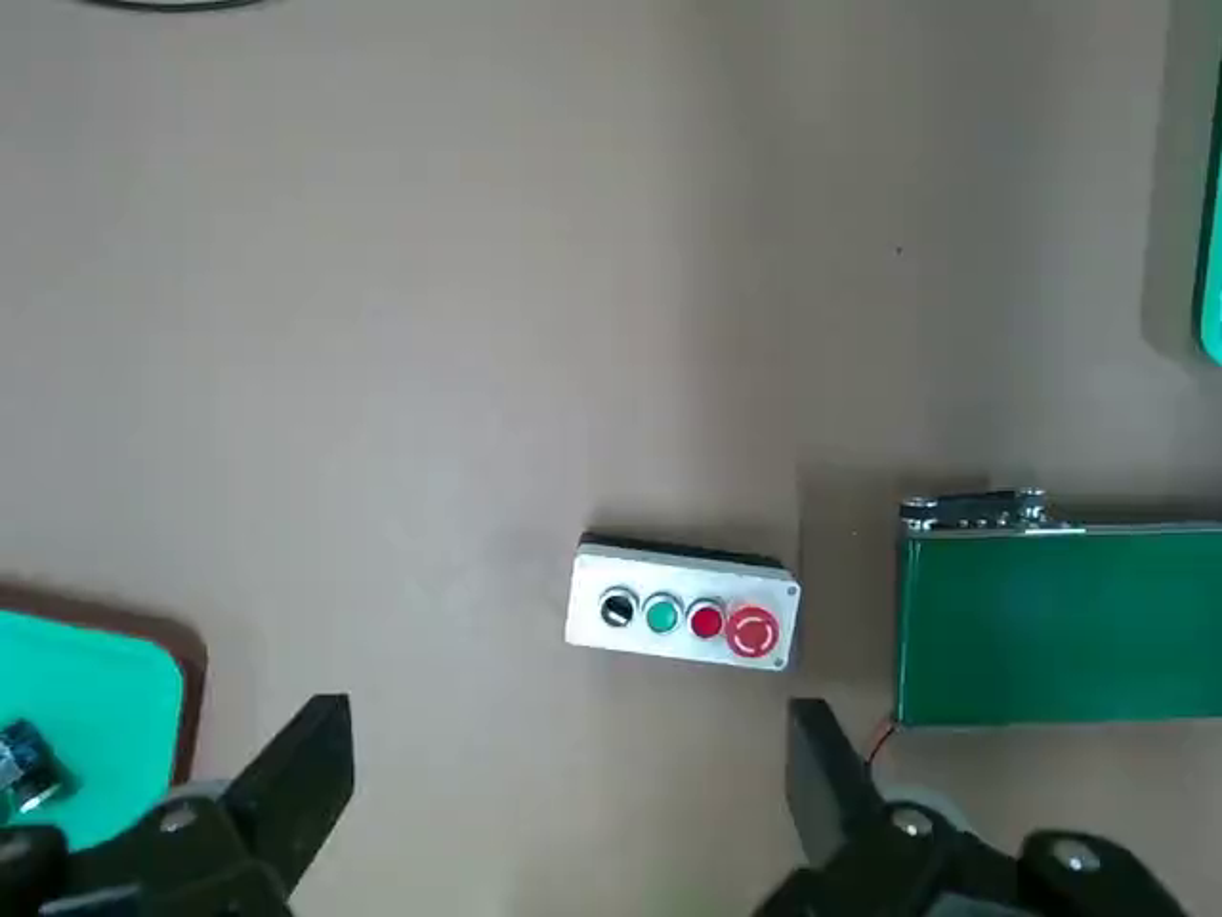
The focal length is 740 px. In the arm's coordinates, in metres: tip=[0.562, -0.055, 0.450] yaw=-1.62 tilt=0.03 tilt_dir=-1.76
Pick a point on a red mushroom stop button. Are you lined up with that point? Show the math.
Red mushroom stop button: pixel (753, 631)
Where the gripper would land: (597, 458)
Error right in the image ~ 0.113 m
Error up in the image ~ -0.118 m
Image right, in the arm's axes = (cos(yaw), sin(yaw)) = (cos(-1.62), sin(-1.62)) = (-0.049, -0.999)
Image up, in the arm's axes = (-sin(yaw), cos(yaw)) = (0.999, -0.049)
Move = error right * image right + error up * image up = 0.113 * (-0.049, -0.999) + (-0.118) * (0.999, -0.049) = (-0.123, -0.107) m
New position = tip + move = (0.562, -0.055) + (-0.123, -0.107) = (0.439, -0.162) m
Distance to move = sqrt((-0.123)**2 + (-0.107)**2) = 0.163 m
Lined up (within 0.02 m)? 0.163 >= 0.02, so no
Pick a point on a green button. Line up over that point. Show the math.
Green button: pixel (663, 612)
Where the gripper would land: (597, 458)
Error right in the image ~ 0.048 m
Error up in the image ~ -0.105 m
Image right, in the arm's axes = (cos(yaw), sin(yaw)) = (cos(-1.62), sin(-1.62)) = (-0.049, -0.999)
Image up, in the arm's axes = (-sin(yaw), cos(yaw)) = (0.999, -0.049)
Move = error right * image right + error up * image up = 0.048 * (-0.049, -0.999) + (-0.105) * (0.999, -0.049) = (-0.107, -0.043) m
New position = tip + move = (0.562, -0.055) + (-0.107, -0.043) = (0.455, -0.098) m
Distance to move = sqrt((-0.107)**2 + (-0.043)**2) = 0.115 m
Already lined up (within 0.02 m)? 0.115 >= 0.02, so no
